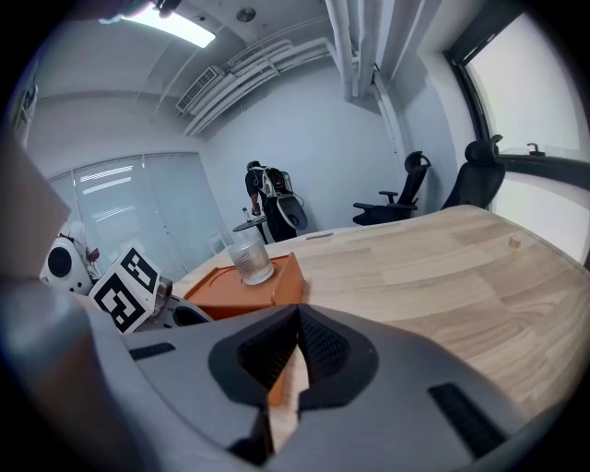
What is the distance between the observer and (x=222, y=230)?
2.521 meters

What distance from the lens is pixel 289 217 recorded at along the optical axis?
1566mm

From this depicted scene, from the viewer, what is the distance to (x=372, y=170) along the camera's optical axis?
163.0cm

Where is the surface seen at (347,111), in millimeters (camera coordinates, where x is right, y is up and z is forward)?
(655, 1648, 1434)

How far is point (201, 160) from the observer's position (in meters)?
2.172

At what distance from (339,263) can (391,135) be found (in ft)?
5.406

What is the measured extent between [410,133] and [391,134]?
0.697ft

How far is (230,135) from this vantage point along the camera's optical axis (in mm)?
2026

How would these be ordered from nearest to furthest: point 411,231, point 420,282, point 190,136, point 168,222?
point 420,282 → point 411,231 → point 168,222 → point 190,136

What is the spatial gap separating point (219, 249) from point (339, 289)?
7.907 feet

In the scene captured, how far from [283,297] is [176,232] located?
2.372 metres

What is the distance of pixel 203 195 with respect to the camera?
2211 mm

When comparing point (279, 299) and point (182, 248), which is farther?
point (182, 248)

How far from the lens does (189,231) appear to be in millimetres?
1923

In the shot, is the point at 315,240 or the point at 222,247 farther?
the point at 222,247

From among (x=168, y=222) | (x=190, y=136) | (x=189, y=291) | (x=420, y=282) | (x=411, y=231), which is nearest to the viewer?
(x=420, y=282)

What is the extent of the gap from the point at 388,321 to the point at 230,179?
9.163 ft

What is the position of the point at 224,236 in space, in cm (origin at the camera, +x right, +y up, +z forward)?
(-143.1, -2.9, 254.3)

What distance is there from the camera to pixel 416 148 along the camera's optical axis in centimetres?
104.0

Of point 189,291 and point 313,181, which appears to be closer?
point 189,291

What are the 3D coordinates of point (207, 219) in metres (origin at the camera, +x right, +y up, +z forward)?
(-1.621, 0.273, 2.259)

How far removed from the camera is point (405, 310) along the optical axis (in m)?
0.167

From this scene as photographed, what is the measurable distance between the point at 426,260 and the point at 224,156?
294.3 centimetres
